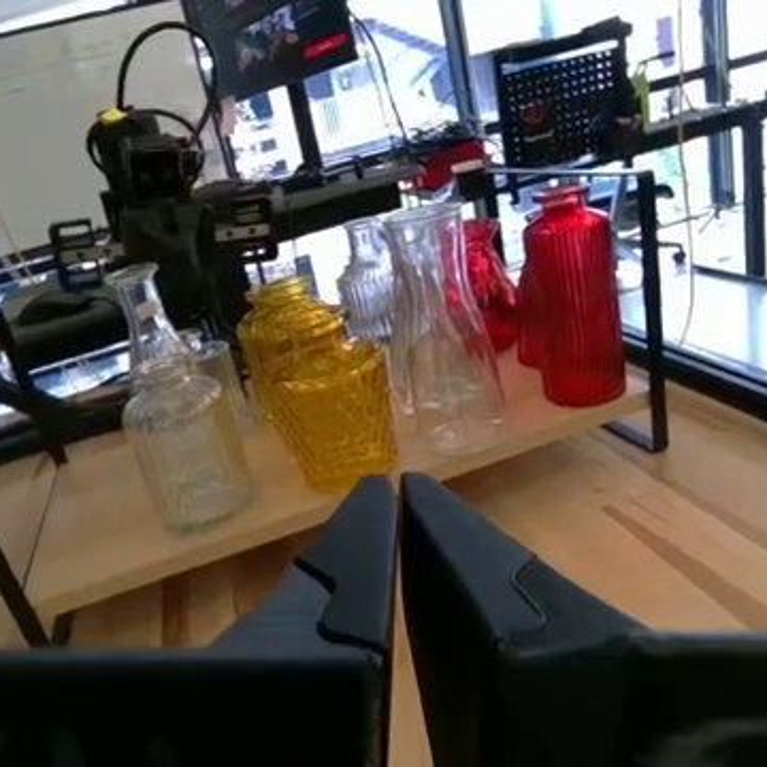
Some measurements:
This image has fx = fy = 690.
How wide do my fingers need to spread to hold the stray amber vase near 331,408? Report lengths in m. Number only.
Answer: 0.069
